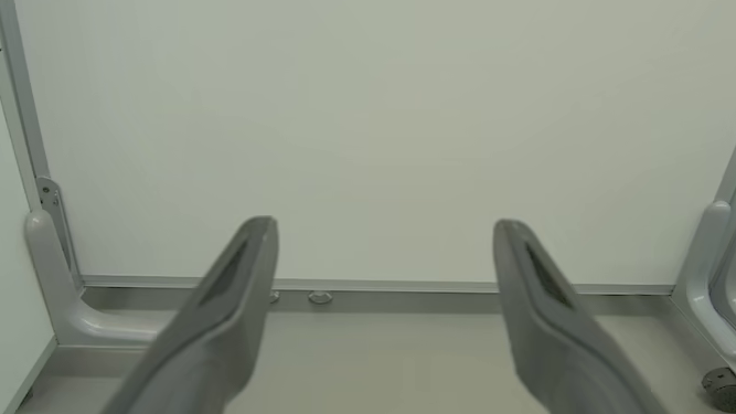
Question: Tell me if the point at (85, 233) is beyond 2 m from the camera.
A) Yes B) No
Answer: B)

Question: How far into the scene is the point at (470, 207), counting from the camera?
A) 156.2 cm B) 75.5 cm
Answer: B)

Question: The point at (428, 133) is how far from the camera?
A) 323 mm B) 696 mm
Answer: B)

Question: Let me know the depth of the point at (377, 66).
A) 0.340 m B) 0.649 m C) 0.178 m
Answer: B)

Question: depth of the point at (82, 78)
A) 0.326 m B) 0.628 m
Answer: B)

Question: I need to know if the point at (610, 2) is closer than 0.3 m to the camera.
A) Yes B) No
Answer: B)

